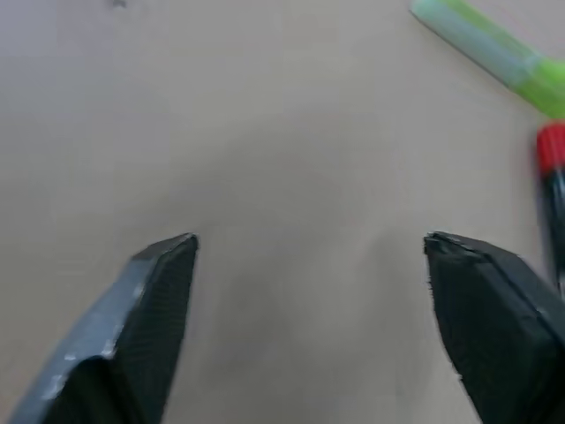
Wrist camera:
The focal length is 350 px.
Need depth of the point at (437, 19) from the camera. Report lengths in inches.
About 8.0 inches
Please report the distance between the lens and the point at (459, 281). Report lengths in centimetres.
About 7.7 centimetres
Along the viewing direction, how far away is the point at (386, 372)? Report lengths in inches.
About 3.4 inches
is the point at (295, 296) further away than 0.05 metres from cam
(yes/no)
Yes
